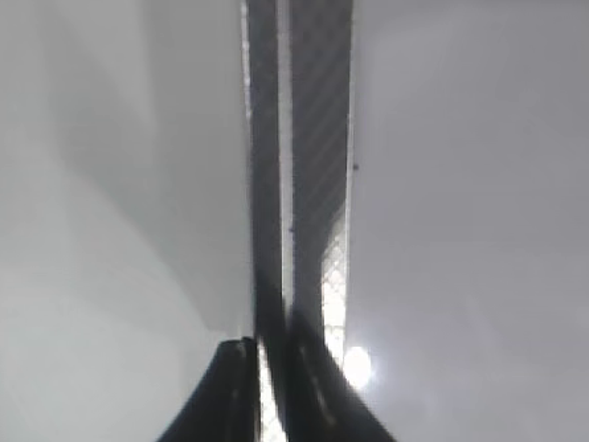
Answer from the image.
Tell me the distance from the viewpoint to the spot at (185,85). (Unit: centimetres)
12.4
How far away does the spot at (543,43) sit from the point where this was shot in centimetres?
12.6
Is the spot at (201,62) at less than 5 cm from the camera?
no
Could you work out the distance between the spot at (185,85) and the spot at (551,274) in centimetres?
9.1
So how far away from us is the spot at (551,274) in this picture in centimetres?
15.0
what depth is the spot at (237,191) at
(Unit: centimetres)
13.4
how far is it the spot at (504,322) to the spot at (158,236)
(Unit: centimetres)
8.2
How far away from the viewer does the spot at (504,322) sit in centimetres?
15.5
